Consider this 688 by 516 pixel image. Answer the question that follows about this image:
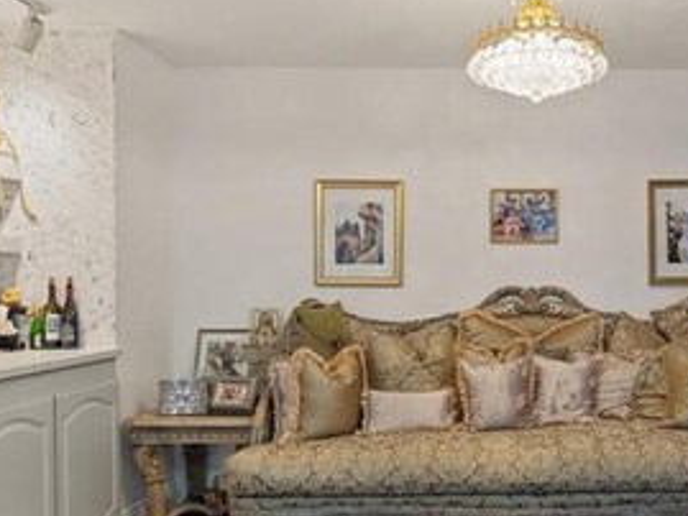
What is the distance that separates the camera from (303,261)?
3.94 meters

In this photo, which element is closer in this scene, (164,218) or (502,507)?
(502,507)

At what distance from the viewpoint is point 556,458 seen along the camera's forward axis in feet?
8.38

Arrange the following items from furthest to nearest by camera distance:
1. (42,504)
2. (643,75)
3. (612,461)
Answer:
(643,75) > (42,504) > (612,461)

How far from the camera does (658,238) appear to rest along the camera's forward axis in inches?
135

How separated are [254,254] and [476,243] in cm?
128

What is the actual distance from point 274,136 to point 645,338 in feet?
7.88

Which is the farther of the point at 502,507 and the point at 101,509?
the point at 101,509

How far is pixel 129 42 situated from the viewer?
3.66 meters

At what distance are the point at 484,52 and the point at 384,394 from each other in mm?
1709

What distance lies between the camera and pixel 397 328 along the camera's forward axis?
3609 millimetres

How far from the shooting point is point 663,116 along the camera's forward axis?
3.45 meters

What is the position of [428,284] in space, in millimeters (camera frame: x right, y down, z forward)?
(521, 162, 3764)

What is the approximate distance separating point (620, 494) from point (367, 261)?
195 cm

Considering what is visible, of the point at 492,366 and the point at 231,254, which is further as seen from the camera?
the point at 231,254

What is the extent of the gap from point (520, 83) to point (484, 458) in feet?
5.02

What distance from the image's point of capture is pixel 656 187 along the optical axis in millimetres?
3447

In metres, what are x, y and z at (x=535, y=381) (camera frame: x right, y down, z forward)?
(0.97, 0.63, 3.09)

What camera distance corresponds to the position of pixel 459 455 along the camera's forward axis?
2675mm

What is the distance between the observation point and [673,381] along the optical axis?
280 centimetres

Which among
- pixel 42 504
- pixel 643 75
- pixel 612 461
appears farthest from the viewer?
pixel 643 75

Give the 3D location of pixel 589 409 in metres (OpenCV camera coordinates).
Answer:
(1.22, 0.76, 2.97)

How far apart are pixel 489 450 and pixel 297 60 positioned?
92.9 inches
